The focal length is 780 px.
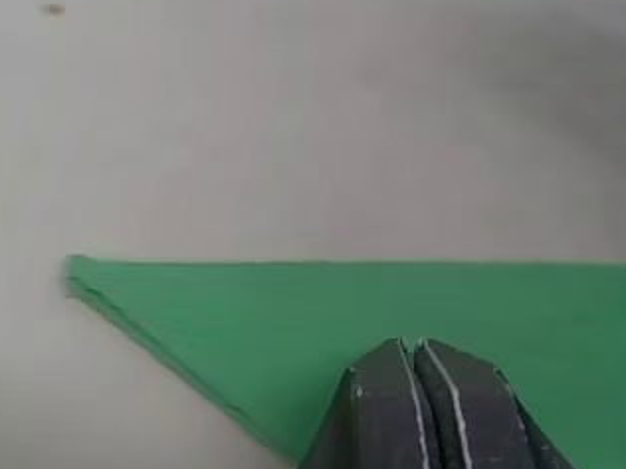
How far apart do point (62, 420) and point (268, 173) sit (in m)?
0.054

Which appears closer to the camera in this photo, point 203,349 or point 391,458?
point 391,458

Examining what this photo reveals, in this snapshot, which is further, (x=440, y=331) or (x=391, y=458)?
(x=440, y=331)

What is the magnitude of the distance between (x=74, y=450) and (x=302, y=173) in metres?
0.060

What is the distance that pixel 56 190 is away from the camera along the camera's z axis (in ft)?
0.422

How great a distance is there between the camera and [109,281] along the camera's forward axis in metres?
0.116

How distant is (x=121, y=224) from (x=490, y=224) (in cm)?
5.9

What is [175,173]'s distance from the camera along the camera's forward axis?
0.133 meters

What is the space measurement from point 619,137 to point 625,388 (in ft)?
0.185

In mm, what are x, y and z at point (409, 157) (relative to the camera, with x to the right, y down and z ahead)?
(17, -13, 138)

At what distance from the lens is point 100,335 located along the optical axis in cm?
10.9

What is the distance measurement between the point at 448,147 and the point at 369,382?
0.072 metres

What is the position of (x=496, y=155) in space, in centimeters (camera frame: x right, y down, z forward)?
(3.3, -1.4, 14.0)

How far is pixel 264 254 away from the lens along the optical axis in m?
0.121

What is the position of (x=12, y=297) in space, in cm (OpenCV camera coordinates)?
(-4.3, 0.9, 11.3)

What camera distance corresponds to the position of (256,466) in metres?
0.096

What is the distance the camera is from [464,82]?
15.4 cm

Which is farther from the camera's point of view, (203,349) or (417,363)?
(203,349)

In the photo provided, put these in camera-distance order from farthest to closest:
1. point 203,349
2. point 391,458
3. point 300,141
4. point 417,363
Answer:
point 300,141 > point 203,349 > point 417,363 > point 391,458

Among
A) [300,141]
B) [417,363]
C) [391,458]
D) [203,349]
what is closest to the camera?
[391,458]

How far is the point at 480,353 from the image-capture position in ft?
0.358

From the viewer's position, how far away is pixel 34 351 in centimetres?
10.7

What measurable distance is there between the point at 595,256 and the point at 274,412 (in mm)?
58
